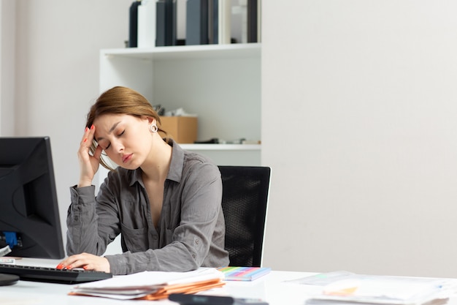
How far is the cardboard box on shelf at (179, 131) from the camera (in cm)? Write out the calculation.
Edges: (160, 127), (198, 127)
Actual size: about 16.4 cm
Size in pixels = 198 - 160 = 38 px
Focal length: about 1050 px
Distance from the camera = focal length * actual size / size in pixels = 1050 * 16.4 / 38 = 453.2 cm
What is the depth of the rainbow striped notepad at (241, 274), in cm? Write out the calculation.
Edges: (218, 269), (270, 271)
Actual size: about 14.9 cm
Size in pixels = sqrt((270 - 218)^2 + (271 - 269)^2) = 52 px
Distance from the camera = focal length * actual size / size in pixels = 1050 * 14.9 / 52 = 300.9 cm
